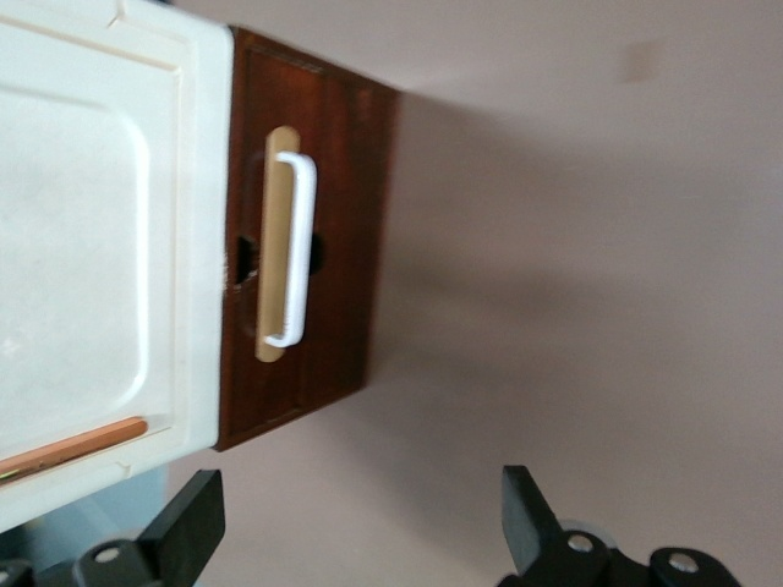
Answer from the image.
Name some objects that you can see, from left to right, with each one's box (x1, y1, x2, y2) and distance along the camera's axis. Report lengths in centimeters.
- white plastic tray: [0, 0, 232, 532]; 29.1 cm
- orange wooden stick: [0, 417, 148, 485]; 30.8 cm

